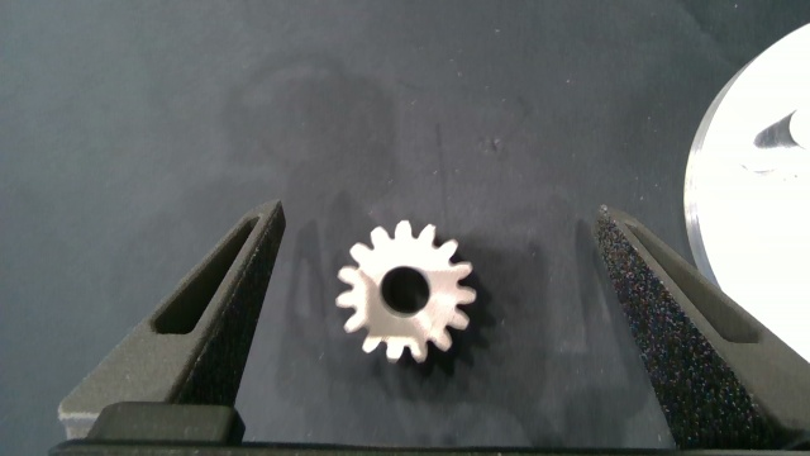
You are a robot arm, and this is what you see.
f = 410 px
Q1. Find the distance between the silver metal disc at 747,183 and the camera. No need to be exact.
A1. approximately 5 inches

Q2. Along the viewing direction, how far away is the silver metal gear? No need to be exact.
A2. approximately 5 inches

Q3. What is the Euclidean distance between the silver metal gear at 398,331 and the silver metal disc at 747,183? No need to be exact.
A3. approximately 5 inches

